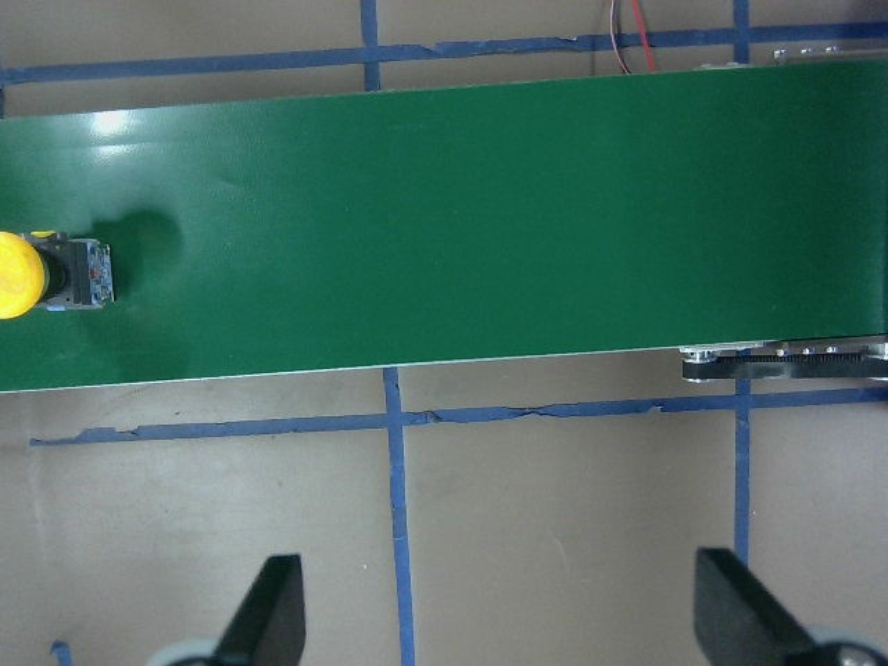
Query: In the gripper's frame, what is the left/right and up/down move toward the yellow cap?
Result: left 210 mm, then up 69 mm
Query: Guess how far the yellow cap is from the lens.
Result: 300 mm
